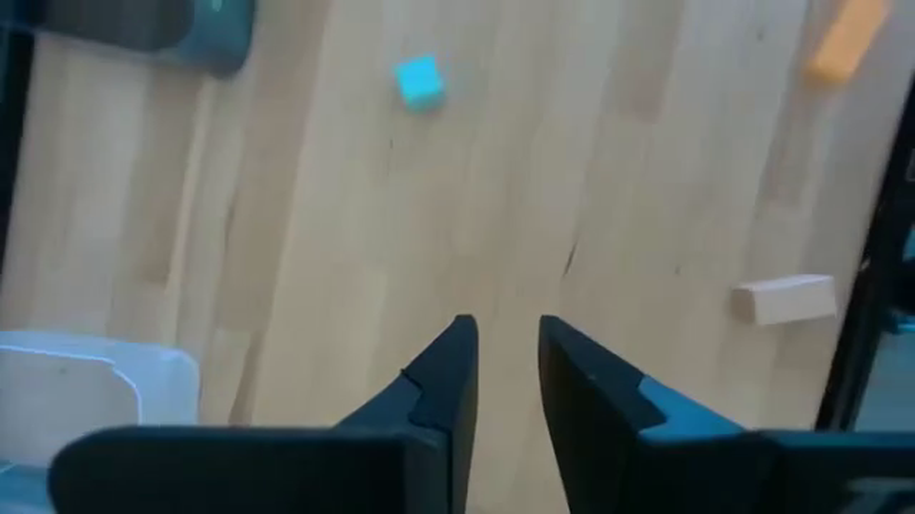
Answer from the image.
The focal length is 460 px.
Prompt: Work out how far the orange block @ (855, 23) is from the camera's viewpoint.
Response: around 14.1 inches

